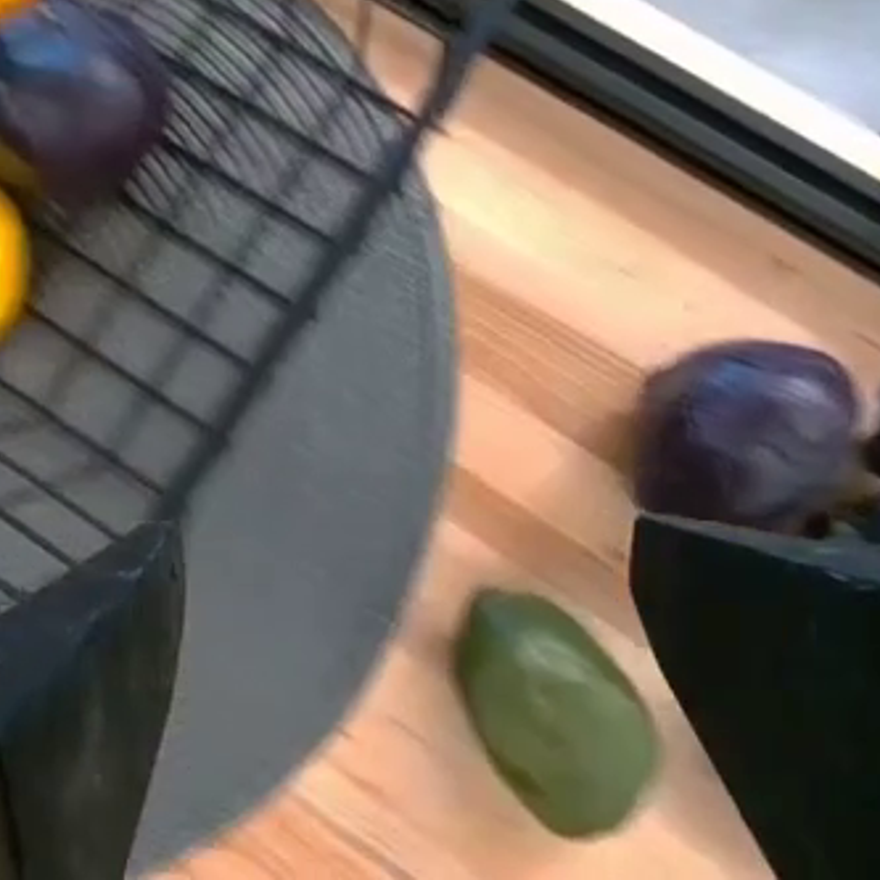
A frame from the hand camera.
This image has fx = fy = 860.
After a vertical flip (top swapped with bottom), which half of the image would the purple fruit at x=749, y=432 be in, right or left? Right.
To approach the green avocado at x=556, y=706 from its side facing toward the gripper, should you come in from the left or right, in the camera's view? Left.
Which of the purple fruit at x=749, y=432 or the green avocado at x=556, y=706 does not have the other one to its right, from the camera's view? The purple fruit.
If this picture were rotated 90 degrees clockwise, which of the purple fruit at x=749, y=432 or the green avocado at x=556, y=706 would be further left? The green avocado.
